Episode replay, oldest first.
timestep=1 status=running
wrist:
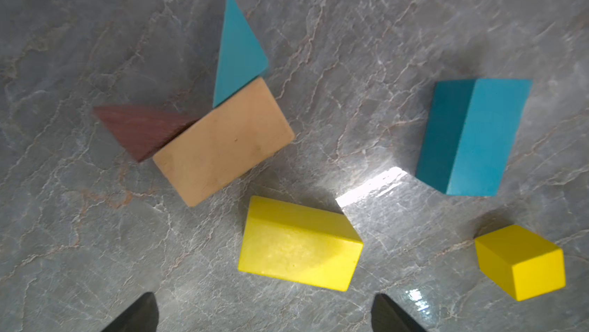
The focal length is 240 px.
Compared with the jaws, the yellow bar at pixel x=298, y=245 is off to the right.
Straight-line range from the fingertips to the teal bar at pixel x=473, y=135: 11.5 cm.
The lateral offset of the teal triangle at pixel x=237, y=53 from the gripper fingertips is 1.0 cm to the left.
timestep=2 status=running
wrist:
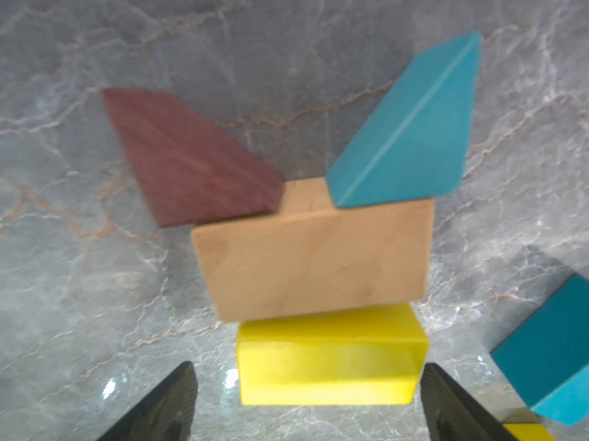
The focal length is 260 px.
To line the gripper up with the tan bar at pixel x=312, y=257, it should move 0.2 cm to the right and 5.4 cm up.
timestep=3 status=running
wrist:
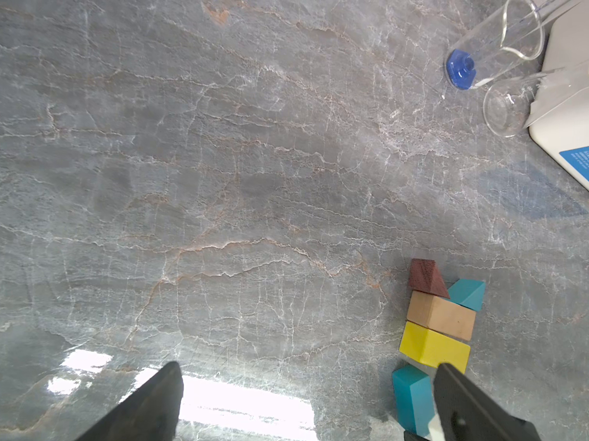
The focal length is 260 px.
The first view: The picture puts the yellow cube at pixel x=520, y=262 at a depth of 12.4 cm.
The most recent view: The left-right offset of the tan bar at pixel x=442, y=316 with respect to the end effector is 13.0 cm to the right.
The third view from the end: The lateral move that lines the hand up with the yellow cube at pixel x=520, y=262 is 13.7 cm to the right.
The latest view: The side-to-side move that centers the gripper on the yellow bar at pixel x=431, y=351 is 11.7 cm to the right.
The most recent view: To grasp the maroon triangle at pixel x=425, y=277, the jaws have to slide right.
